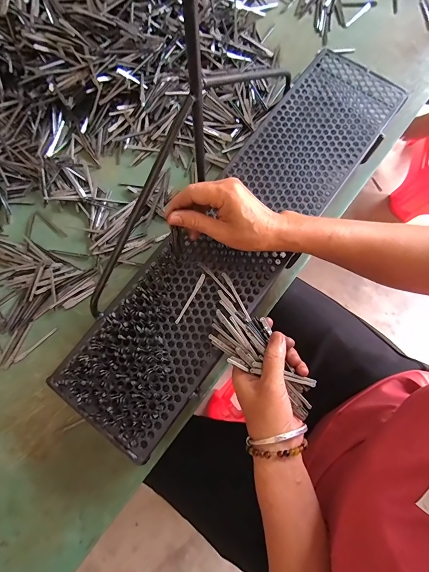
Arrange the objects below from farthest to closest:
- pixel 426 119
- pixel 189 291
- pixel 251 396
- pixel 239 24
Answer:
pixel 426 119 > pixel 239 24 > pixel 189 291 > pixel 251 396

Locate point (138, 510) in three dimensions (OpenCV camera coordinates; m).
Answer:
(-0.235, 0.694, 0.913)

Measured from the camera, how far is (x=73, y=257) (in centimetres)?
43.7

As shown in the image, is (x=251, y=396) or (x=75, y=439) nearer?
(x=251, y=396)

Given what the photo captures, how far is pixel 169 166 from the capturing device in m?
0.477

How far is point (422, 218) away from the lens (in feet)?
3.461

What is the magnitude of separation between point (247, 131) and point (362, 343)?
382 millimetres

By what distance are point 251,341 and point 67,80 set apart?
19.63 inches

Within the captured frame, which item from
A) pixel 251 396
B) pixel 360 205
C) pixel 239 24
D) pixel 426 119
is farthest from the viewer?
pixel 360 205

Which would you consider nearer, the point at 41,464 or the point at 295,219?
the point at 295,219

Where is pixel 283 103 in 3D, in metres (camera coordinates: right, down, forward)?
(0.100, -0.265, 0.429)

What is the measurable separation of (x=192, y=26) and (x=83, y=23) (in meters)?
0.388

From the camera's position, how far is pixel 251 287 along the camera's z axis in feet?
1.183

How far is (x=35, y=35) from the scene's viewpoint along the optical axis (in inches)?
17.79

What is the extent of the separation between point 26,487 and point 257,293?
0.380m

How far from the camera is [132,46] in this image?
45.8cm

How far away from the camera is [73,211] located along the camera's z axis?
1.505 feet

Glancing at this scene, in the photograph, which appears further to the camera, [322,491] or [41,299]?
[41,299]

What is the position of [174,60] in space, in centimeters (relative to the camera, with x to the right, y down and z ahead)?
(-6.6, -36.8, 48.2)

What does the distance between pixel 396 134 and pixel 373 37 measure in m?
0.211

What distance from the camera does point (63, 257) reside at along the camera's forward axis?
0.437 m

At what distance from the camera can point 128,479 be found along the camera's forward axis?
0.375 metres

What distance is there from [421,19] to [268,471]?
804 mm
